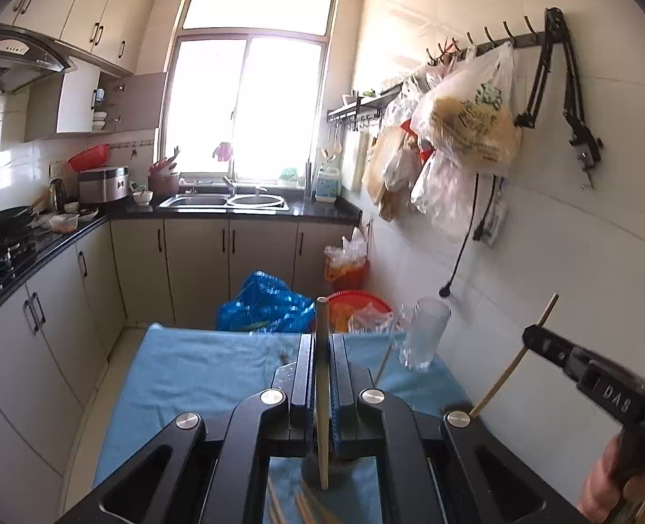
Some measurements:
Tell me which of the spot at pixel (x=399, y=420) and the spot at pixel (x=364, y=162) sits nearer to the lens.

The spot at pixel (x=399, y=420)

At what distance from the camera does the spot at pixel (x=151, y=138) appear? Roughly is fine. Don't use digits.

One hundred fifty-two centimetres

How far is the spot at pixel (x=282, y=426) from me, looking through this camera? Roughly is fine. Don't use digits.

Seven centimetres

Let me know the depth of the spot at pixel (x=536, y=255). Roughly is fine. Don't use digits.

Forty-eight centimetres

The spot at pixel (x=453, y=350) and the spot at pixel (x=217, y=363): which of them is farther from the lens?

The spot at pixel (x=453, y=350)

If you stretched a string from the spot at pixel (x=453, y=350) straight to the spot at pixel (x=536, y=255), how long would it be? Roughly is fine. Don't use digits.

Forty centimetres

